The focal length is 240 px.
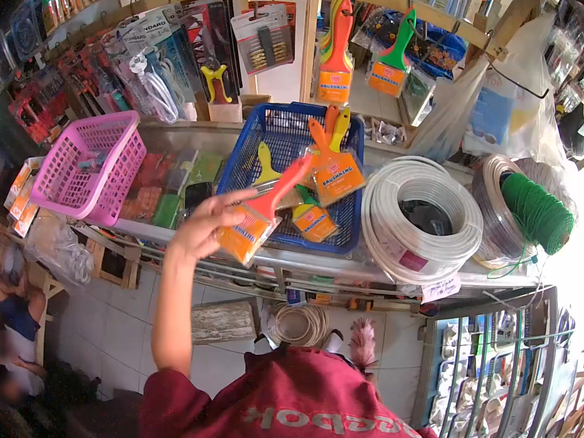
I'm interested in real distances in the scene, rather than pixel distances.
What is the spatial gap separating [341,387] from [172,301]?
0.298 m

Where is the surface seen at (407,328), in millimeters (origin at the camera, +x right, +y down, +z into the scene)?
(800, 760, 1369)

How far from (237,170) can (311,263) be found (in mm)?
242

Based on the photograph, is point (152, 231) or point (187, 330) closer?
point (187, 330)

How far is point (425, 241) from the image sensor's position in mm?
330

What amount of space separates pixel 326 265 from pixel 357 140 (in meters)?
0.279

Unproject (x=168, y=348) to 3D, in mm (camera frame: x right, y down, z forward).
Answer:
(-207, 213, 309)

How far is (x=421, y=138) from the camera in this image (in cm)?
50.0

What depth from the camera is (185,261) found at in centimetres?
31.7

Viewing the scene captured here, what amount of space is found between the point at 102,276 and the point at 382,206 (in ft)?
5.410

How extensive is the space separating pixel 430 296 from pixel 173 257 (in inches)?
21.26

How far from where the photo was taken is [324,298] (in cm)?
122.0

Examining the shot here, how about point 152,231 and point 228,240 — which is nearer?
point 228,240

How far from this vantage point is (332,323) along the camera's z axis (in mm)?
1398

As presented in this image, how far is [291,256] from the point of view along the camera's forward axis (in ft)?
1.535

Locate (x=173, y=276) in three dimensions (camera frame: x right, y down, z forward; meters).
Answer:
(-0.180, 0.086, 0.317)

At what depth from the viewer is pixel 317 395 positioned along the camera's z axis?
265mm

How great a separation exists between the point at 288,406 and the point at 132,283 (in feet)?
5.261

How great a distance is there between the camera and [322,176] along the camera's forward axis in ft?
1.546

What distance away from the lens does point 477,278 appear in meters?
0.442
